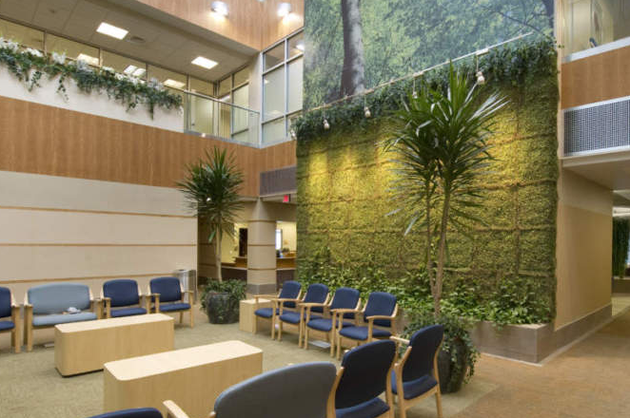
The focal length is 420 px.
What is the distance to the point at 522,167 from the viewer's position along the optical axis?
5.07 meters

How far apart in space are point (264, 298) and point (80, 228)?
13.3 ft

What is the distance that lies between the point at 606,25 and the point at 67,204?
9.05 metres

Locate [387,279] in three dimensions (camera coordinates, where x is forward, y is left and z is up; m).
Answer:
(6.61, -1.22, -1.17)

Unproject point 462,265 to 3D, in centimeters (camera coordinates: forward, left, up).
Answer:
(556, -210, -80)

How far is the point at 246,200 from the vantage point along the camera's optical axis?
10.9 metres

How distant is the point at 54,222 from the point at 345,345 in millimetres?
5876

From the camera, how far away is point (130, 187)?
29.7 ft

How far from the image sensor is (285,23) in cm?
1100

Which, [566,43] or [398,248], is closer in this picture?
[566,43]

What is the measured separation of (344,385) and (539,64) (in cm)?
470

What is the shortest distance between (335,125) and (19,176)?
17.9ft

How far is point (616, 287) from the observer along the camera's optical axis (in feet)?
35.2

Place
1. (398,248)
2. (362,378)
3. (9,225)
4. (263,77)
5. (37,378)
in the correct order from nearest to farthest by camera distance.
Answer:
(362,378) → (37,378) → (398,248) → (9,225) → (263,77)

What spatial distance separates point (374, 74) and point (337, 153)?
4.97ft

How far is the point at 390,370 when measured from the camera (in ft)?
8.42

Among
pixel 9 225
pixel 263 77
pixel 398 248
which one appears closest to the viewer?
pixel 398 248

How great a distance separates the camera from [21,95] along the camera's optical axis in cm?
813

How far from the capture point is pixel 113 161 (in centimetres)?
890

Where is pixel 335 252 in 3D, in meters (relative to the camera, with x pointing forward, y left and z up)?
(7.62, -0.43, -0.82)

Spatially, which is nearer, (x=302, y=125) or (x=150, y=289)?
(x=150, y=289)

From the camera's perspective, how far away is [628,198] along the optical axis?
885cm

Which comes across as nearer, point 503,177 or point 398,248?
point 503,177
